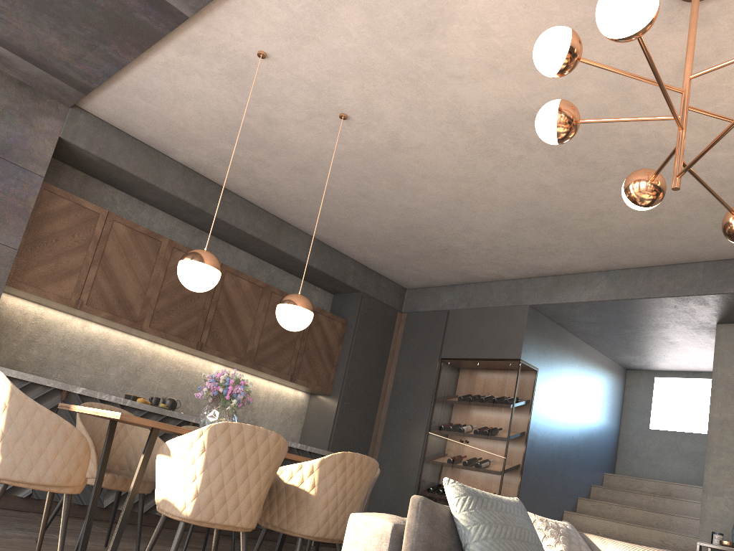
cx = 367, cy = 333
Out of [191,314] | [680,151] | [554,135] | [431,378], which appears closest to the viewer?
[680,151]

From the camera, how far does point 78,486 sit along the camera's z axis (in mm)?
2821

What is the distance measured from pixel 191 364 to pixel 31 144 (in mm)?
2364

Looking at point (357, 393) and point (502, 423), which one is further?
point (357, 393)

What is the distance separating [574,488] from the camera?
6935 mm

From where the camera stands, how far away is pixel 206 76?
421 centimetres

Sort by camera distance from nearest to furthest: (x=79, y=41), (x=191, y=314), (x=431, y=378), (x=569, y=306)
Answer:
(x=79, y=41) < (x=191, y=314) < (x=569, y=306) < (x=431, y=378)

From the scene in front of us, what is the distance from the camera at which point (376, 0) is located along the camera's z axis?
323 centimetres

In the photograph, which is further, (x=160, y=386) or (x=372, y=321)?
(x=372, y=321)

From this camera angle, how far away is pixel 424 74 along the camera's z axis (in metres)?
3.72

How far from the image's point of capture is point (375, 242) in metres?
6.42

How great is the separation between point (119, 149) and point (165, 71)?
1.19 m

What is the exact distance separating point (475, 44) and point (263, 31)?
1.23 meters

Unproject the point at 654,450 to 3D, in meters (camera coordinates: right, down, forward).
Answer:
(3.37, 1.37, 7.43)

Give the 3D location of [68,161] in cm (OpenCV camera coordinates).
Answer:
(-250, -144, 531)

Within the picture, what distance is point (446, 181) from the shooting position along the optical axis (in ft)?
16.0

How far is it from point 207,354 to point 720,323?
15.5ft

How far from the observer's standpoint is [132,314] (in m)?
5.39

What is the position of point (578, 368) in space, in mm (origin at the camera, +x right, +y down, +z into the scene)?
(2362, 388, 7058)

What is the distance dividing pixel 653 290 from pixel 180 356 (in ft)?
14.3

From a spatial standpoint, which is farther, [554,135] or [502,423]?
[502,423]

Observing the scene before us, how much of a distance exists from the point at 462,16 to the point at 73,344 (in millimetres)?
4056

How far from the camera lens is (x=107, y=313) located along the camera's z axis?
523cm
